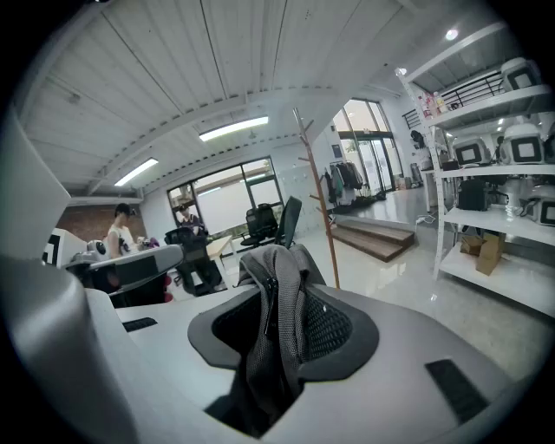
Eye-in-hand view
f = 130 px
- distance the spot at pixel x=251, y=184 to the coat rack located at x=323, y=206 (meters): 3.5
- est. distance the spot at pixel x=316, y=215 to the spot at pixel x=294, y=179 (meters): 1.2
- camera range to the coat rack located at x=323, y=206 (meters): 0.9
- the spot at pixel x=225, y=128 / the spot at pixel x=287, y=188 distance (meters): 2.0
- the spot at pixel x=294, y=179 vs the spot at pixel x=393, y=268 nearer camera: spot at pixel x=393, y=268
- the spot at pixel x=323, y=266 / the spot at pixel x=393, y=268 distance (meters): 1.0
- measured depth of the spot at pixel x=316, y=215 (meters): 3.6
